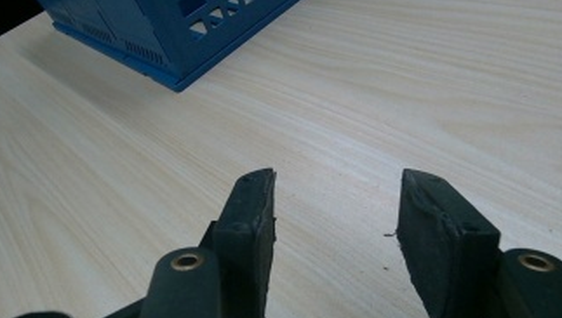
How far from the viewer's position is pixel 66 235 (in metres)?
0.217

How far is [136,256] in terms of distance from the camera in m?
0.195

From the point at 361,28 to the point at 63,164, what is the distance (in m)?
0.229

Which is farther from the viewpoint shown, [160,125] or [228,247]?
[160,125]

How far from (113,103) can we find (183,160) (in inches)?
4.05

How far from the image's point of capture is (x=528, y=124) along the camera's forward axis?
18.5 centimetres

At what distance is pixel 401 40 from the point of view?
259 mm

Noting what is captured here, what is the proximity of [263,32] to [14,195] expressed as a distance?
0.211 m

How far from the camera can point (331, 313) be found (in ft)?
0.491

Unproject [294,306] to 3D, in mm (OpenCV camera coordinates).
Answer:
(6, 62, 156)

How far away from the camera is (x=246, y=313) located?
75mm

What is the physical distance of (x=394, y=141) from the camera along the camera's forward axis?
0.658ft

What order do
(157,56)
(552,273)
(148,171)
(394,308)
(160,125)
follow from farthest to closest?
(157,56) → (160,125) → (148,171) → (394,308) → (552,273)

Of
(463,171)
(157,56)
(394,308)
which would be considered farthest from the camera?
(157,56)

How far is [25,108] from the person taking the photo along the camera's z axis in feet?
1.070

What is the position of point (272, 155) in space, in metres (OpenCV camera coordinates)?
(-0.005, -0.002, 0.218)

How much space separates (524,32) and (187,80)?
9.04 inches

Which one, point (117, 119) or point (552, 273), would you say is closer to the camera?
point (552, 273)

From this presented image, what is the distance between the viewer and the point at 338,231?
174 mm

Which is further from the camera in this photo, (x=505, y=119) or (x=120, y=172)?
(x=120, y=172)

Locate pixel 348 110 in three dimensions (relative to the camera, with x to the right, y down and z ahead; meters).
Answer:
(0.041, -0.029, 0.226)

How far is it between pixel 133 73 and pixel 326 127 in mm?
185
